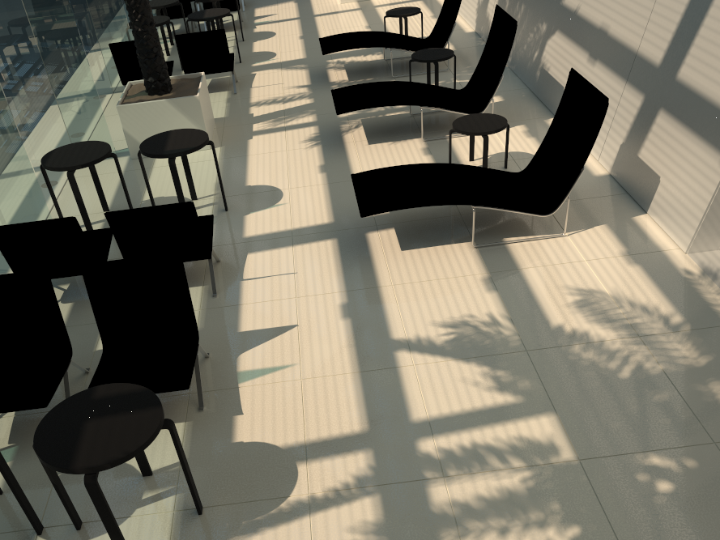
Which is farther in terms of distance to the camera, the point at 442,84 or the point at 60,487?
the point at 442,84

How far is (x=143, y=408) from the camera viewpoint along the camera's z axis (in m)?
3.70

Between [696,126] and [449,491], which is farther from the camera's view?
[696,126]

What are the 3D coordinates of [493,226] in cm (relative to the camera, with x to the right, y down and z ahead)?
(124, -39, 685)

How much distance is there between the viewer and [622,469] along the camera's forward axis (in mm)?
4062

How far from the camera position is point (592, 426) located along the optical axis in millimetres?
4397

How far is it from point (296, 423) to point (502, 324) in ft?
5.96

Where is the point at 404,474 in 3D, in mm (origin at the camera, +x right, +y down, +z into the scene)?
(274, 1229, 4149)

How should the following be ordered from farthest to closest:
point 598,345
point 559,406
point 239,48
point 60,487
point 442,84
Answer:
point 239,48
point 442,84
point 598,345
point 559,406
point 60,487

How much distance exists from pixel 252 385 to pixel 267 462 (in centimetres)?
83

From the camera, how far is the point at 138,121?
29.5ft

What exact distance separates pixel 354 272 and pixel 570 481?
2.91 metres

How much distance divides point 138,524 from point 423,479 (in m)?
1.73

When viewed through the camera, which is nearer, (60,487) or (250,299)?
(60,487)

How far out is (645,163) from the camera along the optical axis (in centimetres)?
695

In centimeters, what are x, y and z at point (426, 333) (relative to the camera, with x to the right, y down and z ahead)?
(51, 48, 543)

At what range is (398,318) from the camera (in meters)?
5.63

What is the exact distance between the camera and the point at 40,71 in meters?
8.61

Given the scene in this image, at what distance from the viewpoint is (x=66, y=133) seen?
914 cm

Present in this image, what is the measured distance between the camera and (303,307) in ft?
19.4

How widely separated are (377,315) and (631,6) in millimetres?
4270

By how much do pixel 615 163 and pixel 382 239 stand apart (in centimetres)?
255

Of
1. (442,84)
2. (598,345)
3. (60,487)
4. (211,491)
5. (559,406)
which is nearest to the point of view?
(60,487)
